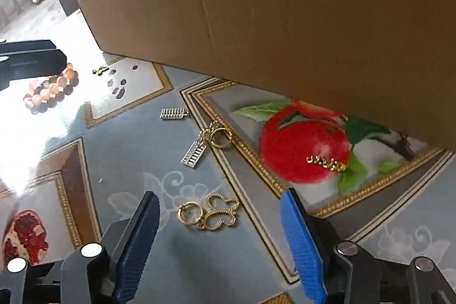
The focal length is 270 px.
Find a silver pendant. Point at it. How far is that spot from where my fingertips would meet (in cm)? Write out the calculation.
Where the fingertips would meet: pixel (224, 205), depth ≈ 12.9 cm
Silver pendant: pixel (174, 114), depth ≈ 15.0 cm
Forward = object depth - fingertip depth = 15.0 - 12.9 = 2.1 cm
Right of the fingertips ≈ -2.8 cm
Down from the fingertips ≈ -4.5 cm
Straight-line distance = sqrt(forward^2 + right^2 + down^2) = sqrt(2.1^2 + (-2.8)^2 + (-4.5)^2) = 5.7 cm
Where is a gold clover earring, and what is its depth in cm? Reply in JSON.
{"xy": [211, 216], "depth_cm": 11.4}
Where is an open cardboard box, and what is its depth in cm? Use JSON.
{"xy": [303, 17], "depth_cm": 10.1}
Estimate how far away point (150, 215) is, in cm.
9.8
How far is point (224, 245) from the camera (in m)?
0.105
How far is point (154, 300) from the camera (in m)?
0.093
